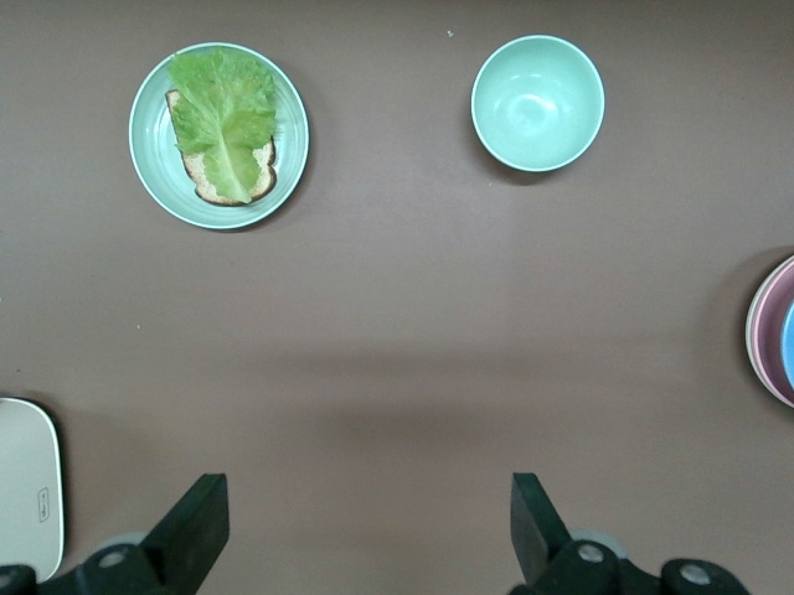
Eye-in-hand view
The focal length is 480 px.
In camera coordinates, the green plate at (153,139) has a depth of 532 mm.
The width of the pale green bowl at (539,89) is 135 mm.
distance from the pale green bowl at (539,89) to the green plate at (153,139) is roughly 430 mm
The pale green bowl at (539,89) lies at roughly 522 mm from the camera.
